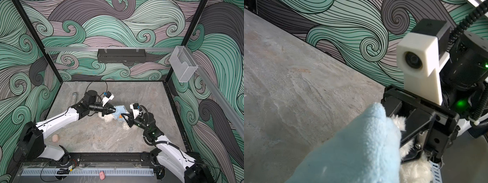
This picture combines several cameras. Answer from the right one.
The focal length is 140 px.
Estimate depth: pixel [265, 136].
approx. 0.310 meters
In this picture, how far from the camera is pixel [279, 74]?
approx. 0.438 meters
Along the viewing direction, how far away is pixel [253, 174]?
approx. 0.261 meters
Checking: how far is pixel [466, 67] from my camera right now?
approx. 0.183 meters
Work out how far pixel [454, 123] is from the camera's viewpoint.
approx. 0.147 meters
